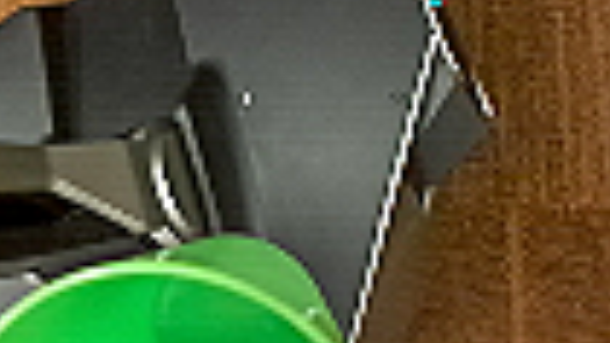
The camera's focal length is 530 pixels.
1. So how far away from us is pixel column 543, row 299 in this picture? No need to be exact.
Around 0.67 m
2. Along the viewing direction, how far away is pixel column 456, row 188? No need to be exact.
Around 0.70 m
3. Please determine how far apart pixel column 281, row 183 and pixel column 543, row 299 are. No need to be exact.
Around 0.40 m
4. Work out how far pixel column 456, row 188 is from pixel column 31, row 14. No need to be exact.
Around 0.58 m
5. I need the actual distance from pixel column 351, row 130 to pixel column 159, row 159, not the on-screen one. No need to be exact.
Around 0.16 m
